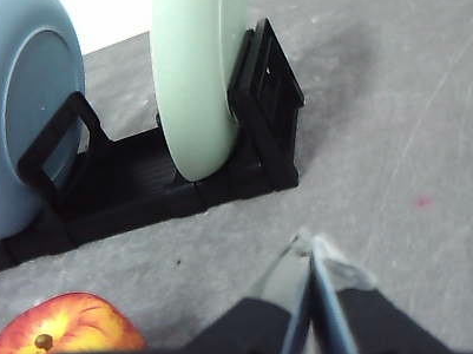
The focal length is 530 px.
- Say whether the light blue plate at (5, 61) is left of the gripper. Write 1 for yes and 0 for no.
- 1
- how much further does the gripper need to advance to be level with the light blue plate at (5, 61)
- Around 22.1 cm to go.
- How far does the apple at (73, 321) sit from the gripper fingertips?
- Approximately 16.1 cm.
